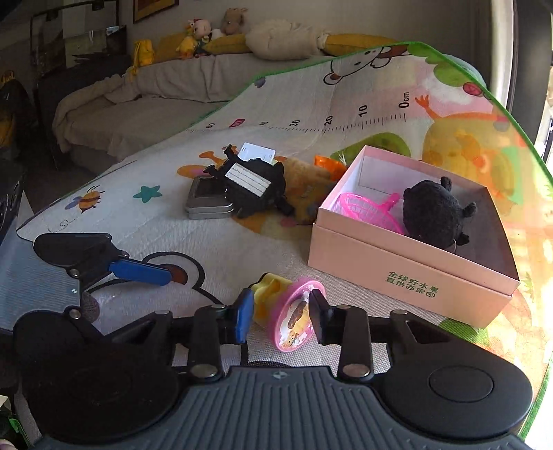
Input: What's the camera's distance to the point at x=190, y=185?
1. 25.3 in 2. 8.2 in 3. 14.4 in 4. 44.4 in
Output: 3
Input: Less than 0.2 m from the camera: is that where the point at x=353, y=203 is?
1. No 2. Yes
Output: 1
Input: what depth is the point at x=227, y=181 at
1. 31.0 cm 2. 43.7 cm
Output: 1
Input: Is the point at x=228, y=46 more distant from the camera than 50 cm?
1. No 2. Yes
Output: 2
